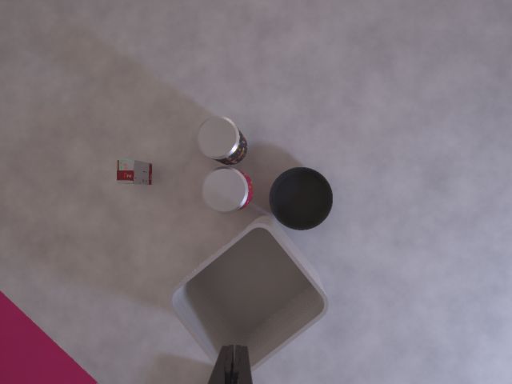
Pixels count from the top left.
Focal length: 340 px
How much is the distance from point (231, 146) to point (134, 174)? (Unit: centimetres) 18.2
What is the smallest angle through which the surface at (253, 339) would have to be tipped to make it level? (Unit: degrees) 90
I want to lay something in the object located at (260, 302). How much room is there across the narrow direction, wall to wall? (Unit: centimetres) 14.9
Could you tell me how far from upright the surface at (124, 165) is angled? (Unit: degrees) 90
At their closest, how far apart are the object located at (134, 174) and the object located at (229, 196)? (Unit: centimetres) 12.2
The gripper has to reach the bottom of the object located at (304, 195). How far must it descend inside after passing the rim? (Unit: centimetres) 3.3
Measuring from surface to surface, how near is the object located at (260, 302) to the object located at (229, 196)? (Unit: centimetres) 3.0
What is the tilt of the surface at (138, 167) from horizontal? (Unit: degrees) 89
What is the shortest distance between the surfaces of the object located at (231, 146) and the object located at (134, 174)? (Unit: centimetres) 11.9
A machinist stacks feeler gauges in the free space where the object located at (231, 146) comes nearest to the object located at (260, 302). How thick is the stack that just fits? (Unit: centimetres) 10.7
